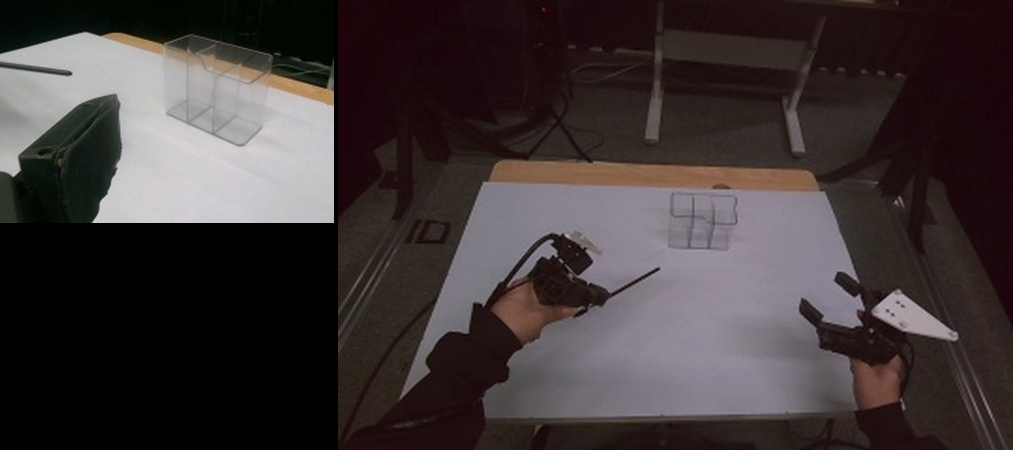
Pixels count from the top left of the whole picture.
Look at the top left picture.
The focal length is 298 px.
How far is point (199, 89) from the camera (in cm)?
36.1
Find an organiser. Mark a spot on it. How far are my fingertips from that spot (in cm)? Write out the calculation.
Where the fingertips would meet: pixel (229, 121), depth ≈ 11.2 cm
Organiser: pixel (218, 87), depth ≈ 34.1 cm
Ahead = object depth - fingertip depth = 34.1 - 11.2 = 22.9 cm
Right of the fingertips ≈ 0.6 cm
Down from the fingertips ≈ -2.2 cm
Straight-line distance = sqrt(ahead^2 + right^2 + down^2) = sqrt(22.9^2 + 0.6^2 + (-2.2)^2) = 23.0 cm
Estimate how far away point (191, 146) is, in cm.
35.7
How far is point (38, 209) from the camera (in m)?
0.066
